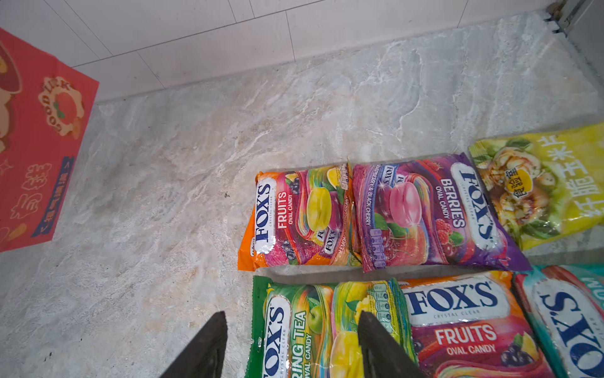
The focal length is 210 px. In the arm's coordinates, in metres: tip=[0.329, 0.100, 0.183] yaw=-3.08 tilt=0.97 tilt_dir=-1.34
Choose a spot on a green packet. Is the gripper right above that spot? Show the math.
Green packet: pixel (305, 318)
Spot straight below the gripper: (318, 323)
Error right in the picture ≈ -0.012 m
Error up in the picture ≈ 0.004 m
Picture right, in the arm's axes = (cos(yaw), sin(yaw)) = (cos(-3.08), sin(-3.08)) = (-0.998, -0.062)
Picture up, in the arm's axes = (-sin(yaw), cos(yaw)) = (0.062, -0.998)
Move = error right × picture right + error up × picture up = -0.012 × (-0.998, -0.062) + 0.004 × (0.062, -0.998) = (0.012, -0.003) m
New position = tip + move = (0.329, 0.100) + (0.012, -0.003) = (0.341, 0.097) m
Length of the move = √(0.012² + (-0.003)²) = 0.012 m
Lined up (within 0.02 m)? 0.012 < 0.02, so yes
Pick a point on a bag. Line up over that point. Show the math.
Bag: pixel (300, 230)
Spot straight below the gripper: (318, 323)
Error right in the picture ≈ -0.018 m
Error up in the picture ≈ 0.092 m
Picture right, in the arm's axes = (cos(yaw), sin(yaw)) = (cos(-3.08), sin(-3.08)) = (-0.998, -0.062)
Picture up, in the arm's axes = (-sin(yaw), cos(yaw)) = (0.062, -0.998)
Move = error right × picture right + error up × picture up = -0.018 × (-0.998, -0.062) + 0.092 × (0.062, -0.998) = (0.024, -0.091) m
New position = tip + move = (0.329, 0.100) + (0.024, -0.091) = (0.353, 0.009) m
Length of the move = √(0.024² + (-0.091)²) = 0.094 m
Lined up to begin with (within 0.02 m)? 0.094 ≥ 0.02, so no
